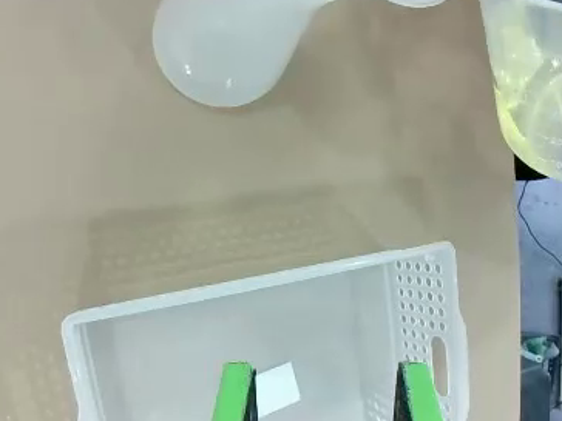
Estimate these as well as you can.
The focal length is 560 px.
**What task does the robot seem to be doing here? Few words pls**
maybe picking or placing something in a bin

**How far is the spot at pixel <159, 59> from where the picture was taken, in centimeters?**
roughly 38.4 centimetres

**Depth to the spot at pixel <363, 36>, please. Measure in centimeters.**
roughly 46.9 centimetres

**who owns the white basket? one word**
Unknown

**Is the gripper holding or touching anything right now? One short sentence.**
It doesn't look like it's holding anything between its fingers.

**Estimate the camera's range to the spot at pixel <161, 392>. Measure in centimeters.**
roughly 39.4 centimetres

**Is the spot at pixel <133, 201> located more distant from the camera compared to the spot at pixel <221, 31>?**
yes

